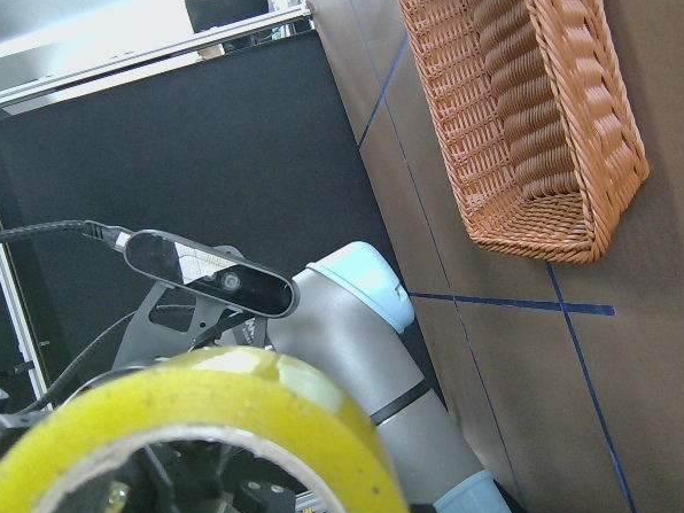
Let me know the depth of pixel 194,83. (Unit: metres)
Looking through the camera, pixel 194,83 is about 1.357 m away.

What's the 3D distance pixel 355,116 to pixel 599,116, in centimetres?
The vector from pixel 355,116 to pixel 599,116 has a length of 97.7 cm.

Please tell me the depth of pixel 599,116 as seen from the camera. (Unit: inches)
Pixel 599,116 lies at roughly 13.7 in from the camera.

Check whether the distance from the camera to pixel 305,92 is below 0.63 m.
no

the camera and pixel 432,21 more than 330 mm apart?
yes

